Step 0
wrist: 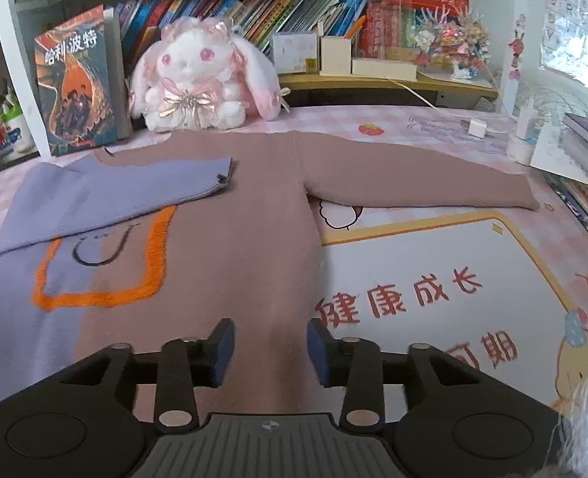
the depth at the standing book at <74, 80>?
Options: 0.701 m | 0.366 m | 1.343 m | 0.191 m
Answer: 0.366 m
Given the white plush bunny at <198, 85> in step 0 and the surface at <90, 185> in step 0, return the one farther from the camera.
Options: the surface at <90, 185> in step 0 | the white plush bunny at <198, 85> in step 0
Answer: the white plush bunny at <198, 85> in step 0
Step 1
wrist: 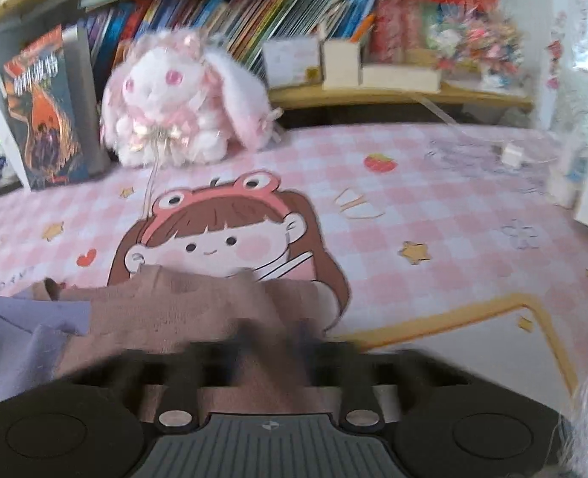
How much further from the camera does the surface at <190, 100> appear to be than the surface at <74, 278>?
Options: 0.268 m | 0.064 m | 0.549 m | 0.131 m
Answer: 0.064 m
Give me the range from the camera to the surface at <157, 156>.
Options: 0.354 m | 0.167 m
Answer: 0.354 m
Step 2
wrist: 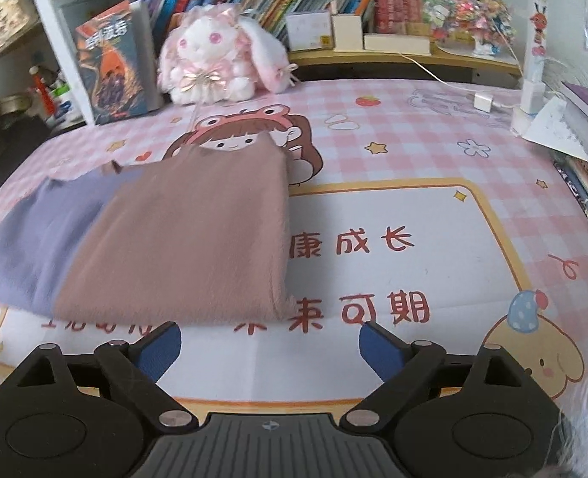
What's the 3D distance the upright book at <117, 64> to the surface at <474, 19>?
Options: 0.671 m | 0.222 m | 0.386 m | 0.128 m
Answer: 0.671 m
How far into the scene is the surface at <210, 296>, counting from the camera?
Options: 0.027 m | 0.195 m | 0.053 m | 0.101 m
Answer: 0.195 m
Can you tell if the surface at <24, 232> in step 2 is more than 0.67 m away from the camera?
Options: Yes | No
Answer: No
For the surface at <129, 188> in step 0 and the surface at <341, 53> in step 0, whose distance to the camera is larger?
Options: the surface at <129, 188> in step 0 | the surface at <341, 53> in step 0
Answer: the surface at <341, 53> in step 0
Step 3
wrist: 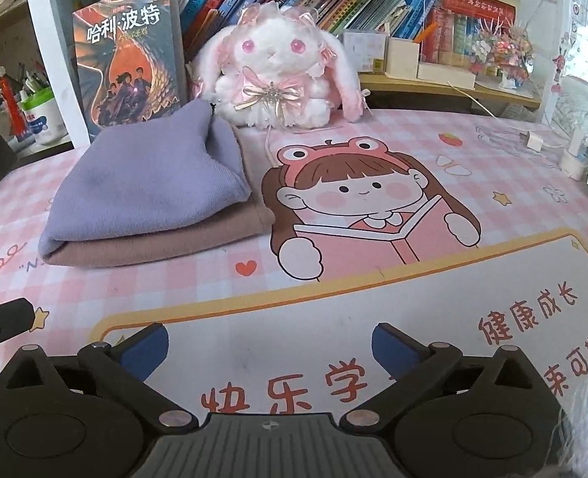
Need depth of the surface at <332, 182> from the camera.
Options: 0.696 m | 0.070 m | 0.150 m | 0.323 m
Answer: 0.323 m
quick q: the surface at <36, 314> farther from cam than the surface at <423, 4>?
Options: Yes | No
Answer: No
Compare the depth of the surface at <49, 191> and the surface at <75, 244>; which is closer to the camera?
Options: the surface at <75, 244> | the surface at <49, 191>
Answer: the surface at <75, 244>
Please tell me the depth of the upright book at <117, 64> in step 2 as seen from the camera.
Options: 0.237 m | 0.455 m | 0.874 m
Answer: 0.455 m
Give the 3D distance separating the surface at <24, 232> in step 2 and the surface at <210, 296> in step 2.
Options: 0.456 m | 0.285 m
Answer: 0.285 m
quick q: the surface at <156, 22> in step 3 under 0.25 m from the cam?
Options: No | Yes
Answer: No
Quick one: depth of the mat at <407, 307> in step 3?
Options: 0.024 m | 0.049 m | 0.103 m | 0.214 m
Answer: 0.214 m
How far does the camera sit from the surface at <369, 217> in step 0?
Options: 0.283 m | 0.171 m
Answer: 0.283 m
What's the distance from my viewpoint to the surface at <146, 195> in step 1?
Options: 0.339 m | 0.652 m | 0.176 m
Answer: 0.339 m
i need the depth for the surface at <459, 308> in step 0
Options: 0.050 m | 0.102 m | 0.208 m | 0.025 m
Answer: 0.208 m
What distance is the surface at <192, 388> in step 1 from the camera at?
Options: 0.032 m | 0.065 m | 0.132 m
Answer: 0.065 m
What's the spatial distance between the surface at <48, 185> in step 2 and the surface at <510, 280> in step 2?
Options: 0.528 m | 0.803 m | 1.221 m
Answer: 0.528 m
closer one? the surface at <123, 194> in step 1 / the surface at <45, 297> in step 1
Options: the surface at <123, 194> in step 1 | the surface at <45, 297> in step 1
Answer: the surface at <45, 297> in step 1
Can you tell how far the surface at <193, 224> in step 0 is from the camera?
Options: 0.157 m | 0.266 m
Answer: 0.266 m
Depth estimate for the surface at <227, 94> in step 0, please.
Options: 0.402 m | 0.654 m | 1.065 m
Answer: 0.402 m
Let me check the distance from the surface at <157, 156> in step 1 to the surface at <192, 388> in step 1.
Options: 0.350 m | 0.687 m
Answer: 0.350 m
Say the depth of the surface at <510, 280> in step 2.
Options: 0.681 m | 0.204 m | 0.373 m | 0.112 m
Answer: 0.204 m
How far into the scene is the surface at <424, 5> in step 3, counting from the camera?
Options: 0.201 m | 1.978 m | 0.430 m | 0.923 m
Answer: 0.430 m
